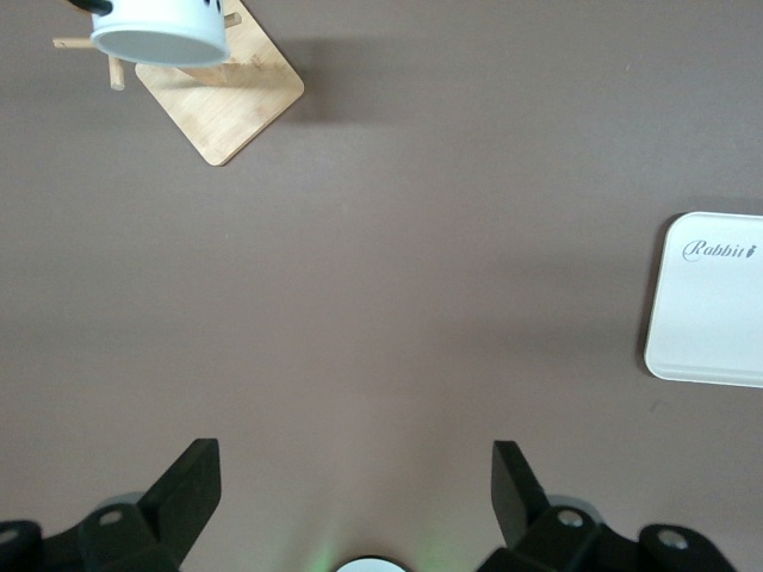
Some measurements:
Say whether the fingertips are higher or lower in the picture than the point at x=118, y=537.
In the picture, the fingertips appear higher than the point at x=118, y=537.

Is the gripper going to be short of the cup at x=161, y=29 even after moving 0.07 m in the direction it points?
yes

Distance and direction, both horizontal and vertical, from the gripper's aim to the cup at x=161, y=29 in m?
About 0.141 m left and 0.225 m up.

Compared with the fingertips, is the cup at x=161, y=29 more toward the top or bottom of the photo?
The cup at x=161, y=29 is nearer the top of the photo than the fingertips.

